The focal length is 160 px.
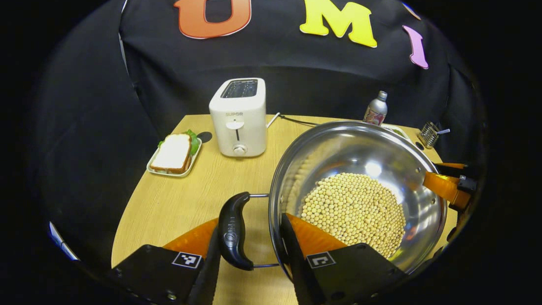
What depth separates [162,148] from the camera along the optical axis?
340 mm

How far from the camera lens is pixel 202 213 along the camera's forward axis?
26.8 centimetres

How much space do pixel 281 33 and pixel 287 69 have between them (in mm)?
164

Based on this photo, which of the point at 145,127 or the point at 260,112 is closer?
the point at 260,112

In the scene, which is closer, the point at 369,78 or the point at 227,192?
the point at 227,192

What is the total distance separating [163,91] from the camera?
49.6 cm

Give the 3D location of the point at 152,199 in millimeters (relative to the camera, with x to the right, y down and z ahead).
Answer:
(-269, 125, 271)

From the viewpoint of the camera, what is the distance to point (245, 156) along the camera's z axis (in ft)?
1.280

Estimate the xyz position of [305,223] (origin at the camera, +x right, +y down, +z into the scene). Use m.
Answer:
(0.030, 0.070, 0.122)

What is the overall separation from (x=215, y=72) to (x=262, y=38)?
0.226 m

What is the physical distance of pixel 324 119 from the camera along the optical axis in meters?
0.535

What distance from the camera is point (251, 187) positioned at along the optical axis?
0.325 metres

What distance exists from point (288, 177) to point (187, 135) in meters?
0.332

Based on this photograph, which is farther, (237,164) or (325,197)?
(237,164)

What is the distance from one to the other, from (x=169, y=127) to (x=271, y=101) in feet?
1.607

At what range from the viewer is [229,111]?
0.285 m

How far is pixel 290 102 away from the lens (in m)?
0.619
